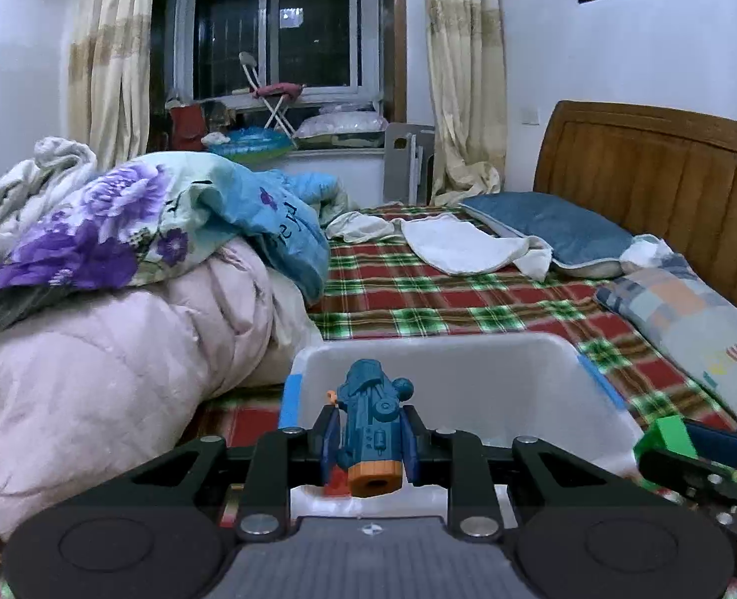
Question: Tell me how far into the scene the surface at (175, 264) sits, measured from the camera. Use m. Roughly is fine. Digits only.
Answer: 0.4

Question: what is distance of the surface at (78, 129) to the camera
Use m. Roughly is fine. Digits only.
Answer: 1.5

Question: i need the depth for the surface at (528, 330)
Use m. Roughly is fine. Digits only.
Answer: 0.6

Question: Is the surface at (340, 252) farther from the camera than the surface at (111, 95), or is it the other way around?
Answer: surface at (111, 95)

Question: Looking at this photo, what's the depth of the surface at (409, 149)? Use m. Roughly is fine. Digits only.
Answer: 1.9

Question: Camera distance of the surface at (534, 161)? Use m. Roughly is fine. Digits only.
Answer: 1.7

Question: The surface at (528, 330) to the surface at (409, 149), how far? Use m. Roughly is fine. Digits only.
Answer: 1.6

